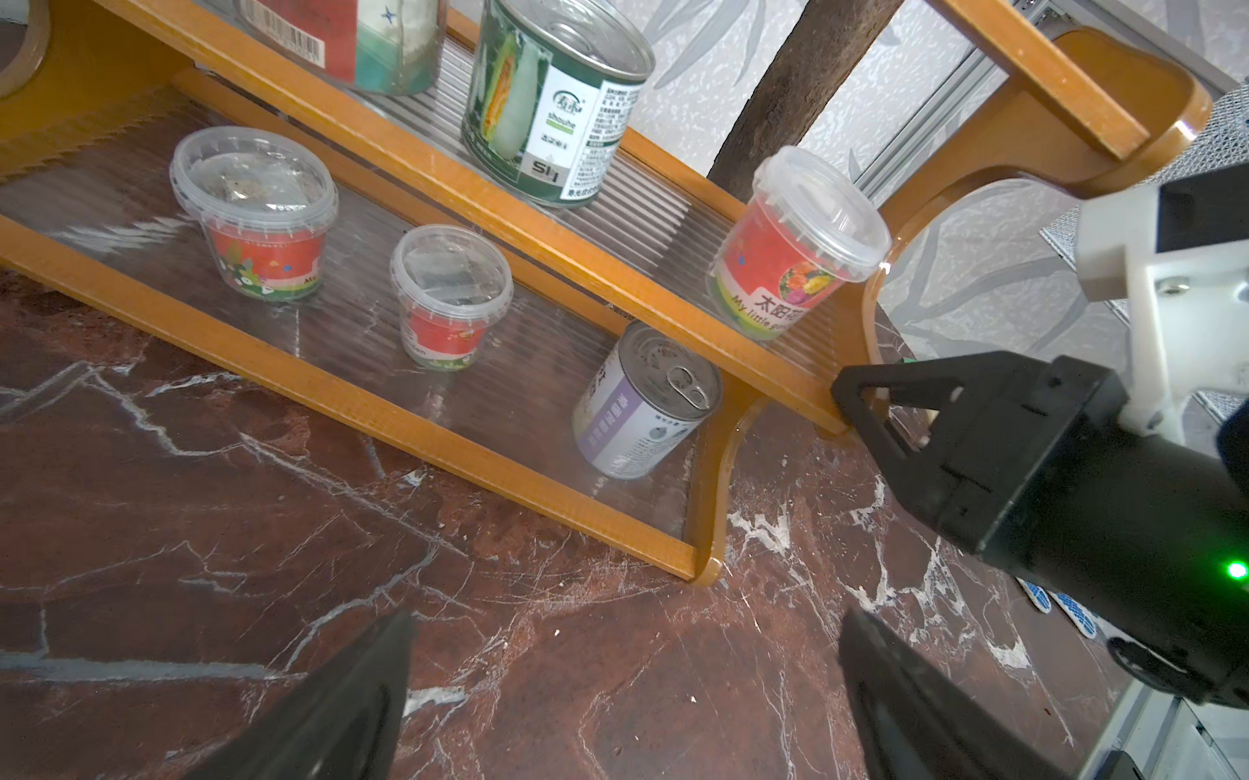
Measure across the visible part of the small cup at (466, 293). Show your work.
Physical span ≈ 6.4 cm
Opposite edges: (402, 304), (512, 286)
Span in pixels = √((512 − 402)² + (304 − 286)²) = 111 px
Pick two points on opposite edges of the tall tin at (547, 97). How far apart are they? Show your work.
Physical span ≈ 6.8 cm
Opposite edges: (471, 84), (629, 113)
Span in pixels = √((629 − 471)² + (113 − 84)²) = 161 px
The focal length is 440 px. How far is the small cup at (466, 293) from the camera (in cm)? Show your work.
Depth = focal length × physical span / span in pixels = 440 × 6.4 / 111 = 25.4 cm
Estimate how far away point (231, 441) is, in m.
0.24
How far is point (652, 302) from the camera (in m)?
0.20
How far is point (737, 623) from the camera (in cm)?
31.7
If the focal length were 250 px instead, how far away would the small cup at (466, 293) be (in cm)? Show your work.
Depth = focal length × physical span / span in pixels = 250 × 6.4 / 111 = 14.4 cm
